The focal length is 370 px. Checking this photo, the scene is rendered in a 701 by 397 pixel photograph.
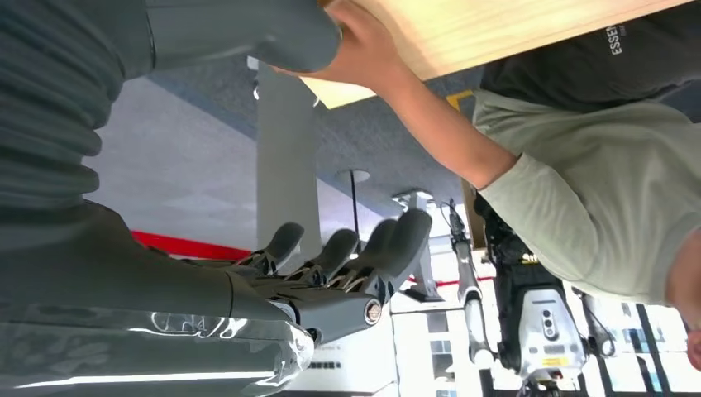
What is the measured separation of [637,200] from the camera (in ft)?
1.823

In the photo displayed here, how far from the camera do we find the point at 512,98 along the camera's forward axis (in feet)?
2.620

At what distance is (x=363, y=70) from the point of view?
1.404ft

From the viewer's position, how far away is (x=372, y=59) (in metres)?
0.420

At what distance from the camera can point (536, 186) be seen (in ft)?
1.770

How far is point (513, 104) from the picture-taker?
31.26 inches

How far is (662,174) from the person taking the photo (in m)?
0.566

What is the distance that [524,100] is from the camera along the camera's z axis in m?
0.779
